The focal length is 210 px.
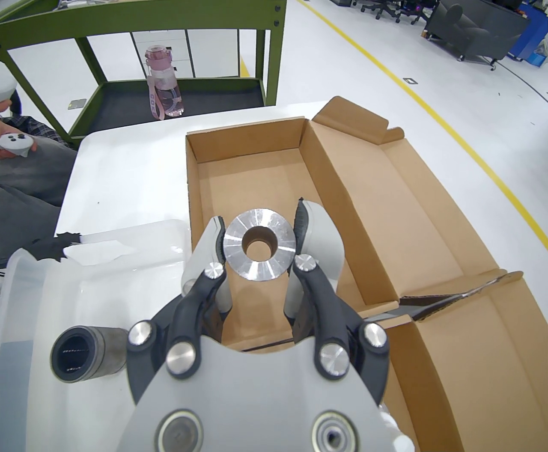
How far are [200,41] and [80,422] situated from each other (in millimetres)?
1920

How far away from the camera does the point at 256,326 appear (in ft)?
0.847

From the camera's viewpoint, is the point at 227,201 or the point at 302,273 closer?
the point at 302,273

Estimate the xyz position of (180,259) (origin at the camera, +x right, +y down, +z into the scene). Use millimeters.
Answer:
(-127, 61, 298)

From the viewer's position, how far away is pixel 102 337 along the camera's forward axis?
7.72 inches

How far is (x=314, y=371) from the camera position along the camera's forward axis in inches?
2.18

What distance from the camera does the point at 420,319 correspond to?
20.2 cm

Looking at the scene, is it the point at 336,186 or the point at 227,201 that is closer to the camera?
the point at 336,186

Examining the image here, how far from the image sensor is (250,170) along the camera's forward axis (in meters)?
0.381

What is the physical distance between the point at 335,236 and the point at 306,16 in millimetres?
3724

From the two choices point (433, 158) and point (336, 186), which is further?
point (433, 158)

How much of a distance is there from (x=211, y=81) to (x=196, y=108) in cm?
14.7

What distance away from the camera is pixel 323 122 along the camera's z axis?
0.367m

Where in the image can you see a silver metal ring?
(234,251)

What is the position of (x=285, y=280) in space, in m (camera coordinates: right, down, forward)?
(0.025, 0.089, 0.288)

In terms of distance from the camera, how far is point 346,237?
11.58 inches

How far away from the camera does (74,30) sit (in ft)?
1.242

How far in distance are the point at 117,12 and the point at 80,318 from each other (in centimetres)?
56.5
